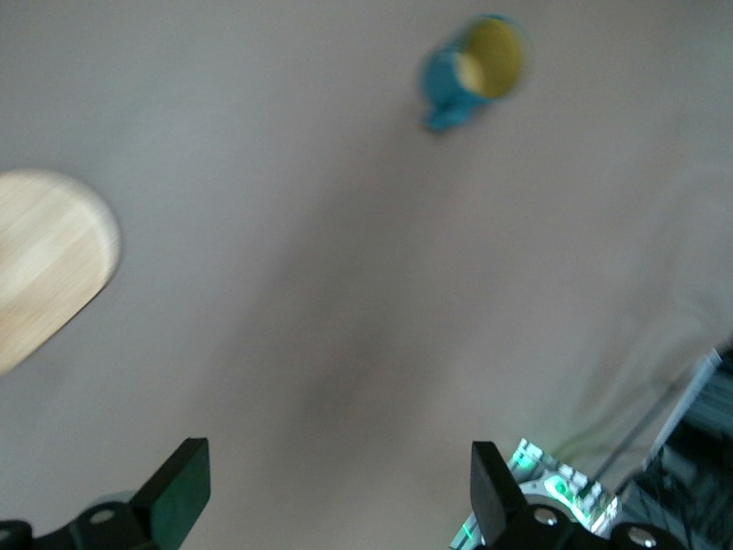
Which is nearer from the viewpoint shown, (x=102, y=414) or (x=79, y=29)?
(x=79, y=29)

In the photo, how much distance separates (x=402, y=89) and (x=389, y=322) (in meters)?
0.274

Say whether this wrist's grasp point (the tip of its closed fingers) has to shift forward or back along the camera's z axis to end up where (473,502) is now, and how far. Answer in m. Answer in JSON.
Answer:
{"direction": "back", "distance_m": 0.019}

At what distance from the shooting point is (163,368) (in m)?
0.483

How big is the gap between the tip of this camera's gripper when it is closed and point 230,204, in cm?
36.8

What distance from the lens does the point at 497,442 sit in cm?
63.6

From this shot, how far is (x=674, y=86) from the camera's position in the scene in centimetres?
61.4

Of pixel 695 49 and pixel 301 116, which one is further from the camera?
pixel 695 49

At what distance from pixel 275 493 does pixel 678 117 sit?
750 millimetres

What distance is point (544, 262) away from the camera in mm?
603

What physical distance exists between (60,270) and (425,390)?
434 mm

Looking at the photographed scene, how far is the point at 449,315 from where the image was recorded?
1.887 ft

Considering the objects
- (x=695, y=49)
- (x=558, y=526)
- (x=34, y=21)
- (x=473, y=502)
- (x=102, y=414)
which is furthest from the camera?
(x=695, y=49)

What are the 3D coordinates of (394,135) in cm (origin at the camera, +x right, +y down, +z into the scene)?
(2.8, -16.6, 51.2)

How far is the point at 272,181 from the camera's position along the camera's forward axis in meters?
0.482

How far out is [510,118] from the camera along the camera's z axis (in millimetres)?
551

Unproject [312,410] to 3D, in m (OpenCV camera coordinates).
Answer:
(-0.071, 0.160, 0.543)

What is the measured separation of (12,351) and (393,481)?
1.521 feet

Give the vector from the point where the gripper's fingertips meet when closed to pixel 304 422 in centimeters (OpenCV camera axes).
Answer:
(-7.1, 11.2, 37.9)

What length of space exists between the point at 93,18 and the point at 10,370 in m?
0.351

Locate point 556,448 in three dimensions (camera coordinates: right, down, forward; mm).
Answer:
(282, 257, 670)

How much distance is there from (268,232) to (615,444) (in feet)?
2.078

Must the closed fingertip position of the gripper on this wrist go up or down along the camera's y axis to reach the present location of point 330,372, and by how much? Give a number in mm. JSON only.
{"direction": "down", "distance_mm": 51}

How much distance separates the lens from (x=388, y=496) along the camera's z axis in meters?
0.598

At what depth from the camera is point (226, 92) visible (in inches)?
17.86

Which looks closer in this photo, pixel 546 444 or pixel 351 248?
pixel 351 248

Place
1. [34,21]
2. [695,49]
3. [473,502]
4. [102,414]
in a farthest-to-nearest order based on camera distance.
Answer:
[695,49], [102,414], [34,21], [473,502]
